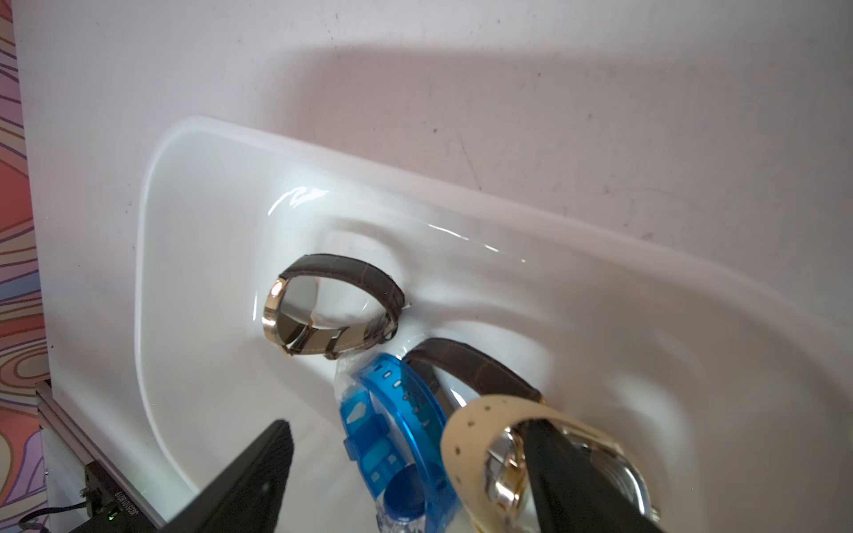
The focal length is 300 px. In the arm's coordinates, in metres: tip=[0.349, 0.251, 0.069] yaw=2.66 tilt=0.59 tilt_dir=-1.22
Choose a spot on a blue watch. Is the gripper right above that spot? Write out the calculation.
Blue watch: pixel (389, 382)
Spot straight below the gripper: (468, 369)
Gap right in the picture: about -0.026 m
Gap up in the picture: about 0.001 m
Picture right, in the arm's axes = (cos(yaw), sin(yaw)) = (cos(2.66), sin(2.66)) = (-0.886, 0.463)
Picture up, in the arm's axes = (-sin(yaw), cos(yaw)) = (-0.463, -0.886)
Move = gap right * picture right + gap up * picture up = -0.026 * (-0.886, 0.463) + 0.001 * (-0.463, -0.886) = (0.023, -0.013) m
Target = tip + move = (0.349, 0.251) + (0.023, -0.013) = (0.372, 0.238) m
Distance to move = sqrt(0.023^2 + (-0.013)^2) = 0.026 m
Lined up (within 0.02 m)? 0.026 >= 0.02, so no
